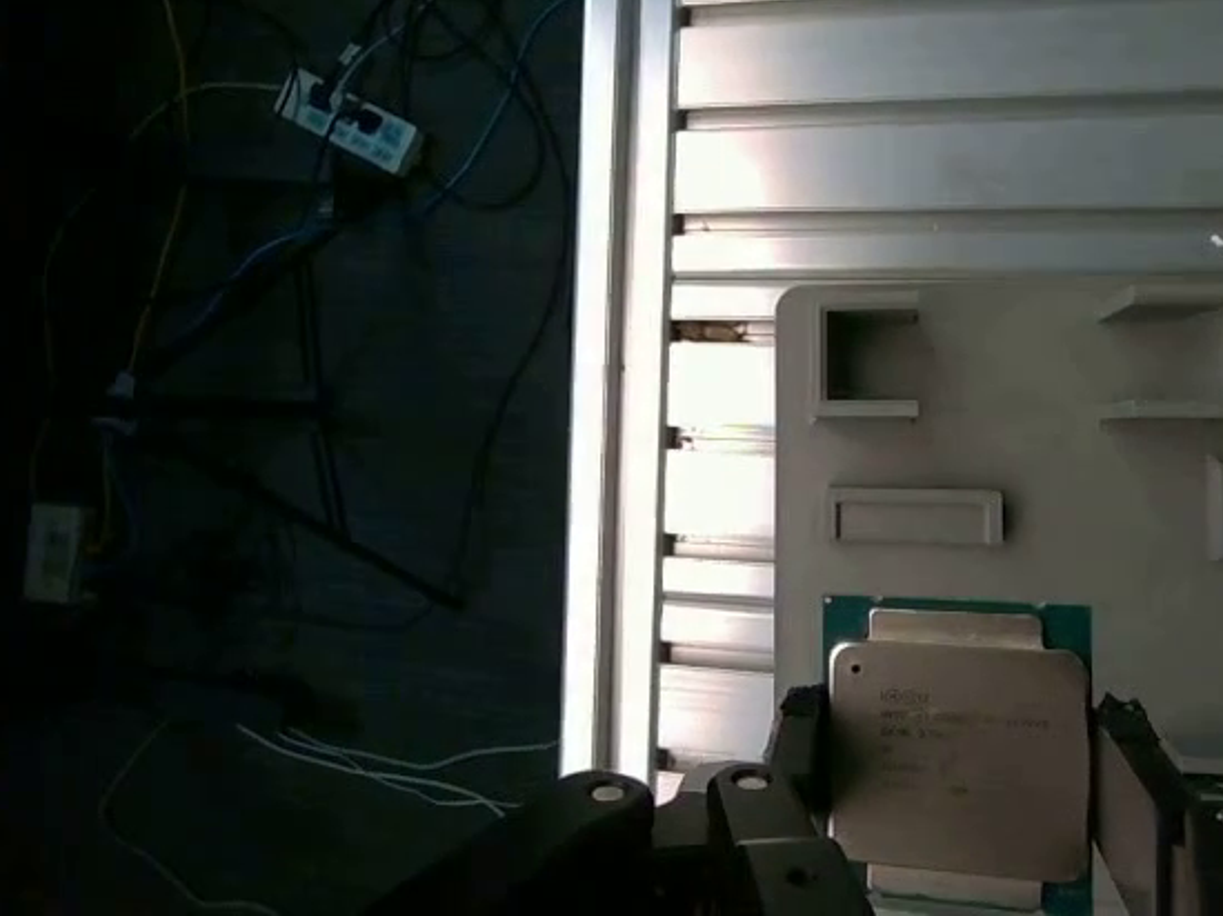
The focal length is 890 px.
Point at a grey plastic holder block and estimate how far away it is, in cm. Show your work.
Location: (1190, 327)
Opposite edges: (1176, 283), (1176, 419)
Span in the image = 419 - 283 = 136 px
Actual span ≈ 4.0 cm
Depth = focal length * actual span / span in the image = 890 * 4.0 / 136 = 26.2 cm
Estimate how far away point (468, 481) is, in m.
1.176
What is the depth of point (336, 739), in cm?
119.9
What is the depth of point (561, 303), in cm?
116.5
